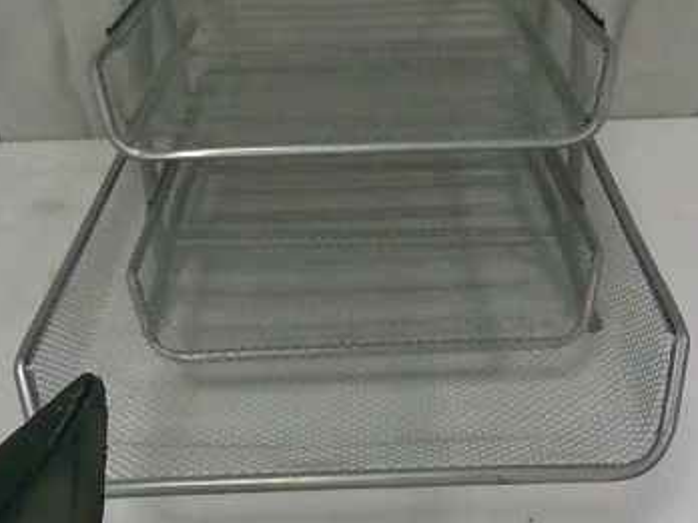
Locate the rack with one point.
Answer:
[360, 169]

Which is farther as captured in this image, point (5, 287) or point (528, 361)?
point (5, 287)

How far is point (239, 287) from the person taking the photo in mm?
559

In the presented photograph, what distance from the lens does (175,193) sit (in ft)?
1.991

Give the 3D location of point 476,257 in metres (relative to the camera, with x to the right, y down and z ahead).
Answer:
(0.092, -0.004, 0.581)

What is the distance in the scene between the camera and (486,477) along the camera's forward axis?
0.990 ft

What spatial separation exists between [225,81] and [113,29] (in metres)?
0.218

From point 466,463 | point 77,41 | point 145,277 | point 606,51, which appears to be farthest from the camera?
point 77,41

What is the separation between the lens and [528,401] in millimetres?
348

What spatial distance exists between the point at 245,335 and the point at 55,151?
0.330 metres

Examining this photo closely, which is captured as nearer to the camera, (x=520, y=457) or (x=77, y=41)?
(x=520, y=457)

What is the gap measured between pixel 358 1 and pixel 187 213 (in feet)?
0.764

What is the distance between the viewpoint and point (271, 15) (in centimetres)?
67.4

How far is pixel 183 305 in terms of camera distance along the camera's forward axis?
543mm

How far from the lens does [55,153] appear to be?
0.724m

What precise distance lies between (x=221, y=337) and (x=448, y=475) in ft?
0.812

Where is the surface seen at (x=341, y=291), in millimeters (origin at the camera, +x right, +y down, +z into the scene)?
(-5, 20, 552)

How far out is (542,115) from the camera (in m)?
0.468
